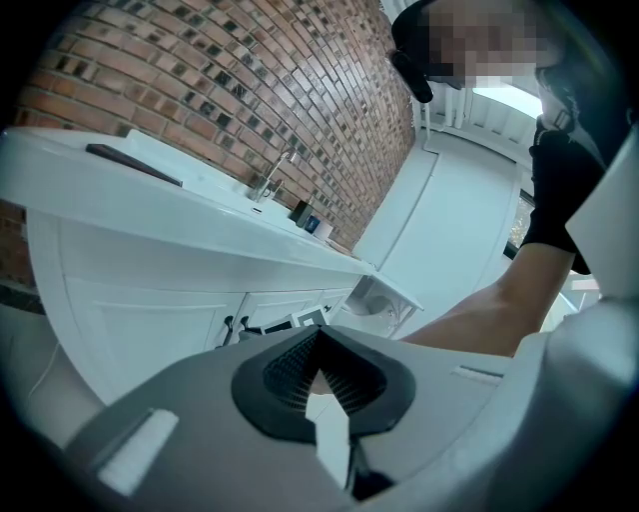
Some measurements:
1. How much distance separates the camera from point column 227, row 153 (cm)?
Maybe 45.2 cm.
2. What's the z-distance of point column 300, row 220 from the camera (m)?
It's about 0.773 m away.
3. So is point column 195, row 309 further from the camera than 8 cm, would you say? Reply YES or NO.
YES.
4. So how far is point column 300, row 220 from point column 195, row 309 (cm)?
I get 64.1 cm.
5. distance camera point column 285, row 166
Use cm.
Maybe 65.6 cm.
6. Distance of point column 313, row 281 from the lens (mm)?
Close to 418 mm.
